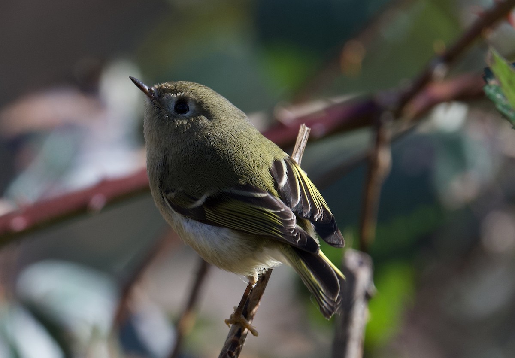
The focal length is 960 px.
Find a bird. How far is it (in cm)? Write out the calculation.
Pixel: (234, 192)
Opposite edges: (131, 77), (340, 303)
Apparent size = √((340 − 131)² + (303 − 77)²) = 308 px
Actual size ≈ 9.6 cm
Distance = focal length × actual size / apparent size = 960 × 9.6 / 308 = 29.9 cm
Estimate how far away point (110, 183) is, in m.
0.296
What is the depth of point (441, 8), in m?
0.393
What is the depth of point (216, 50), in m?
0.416
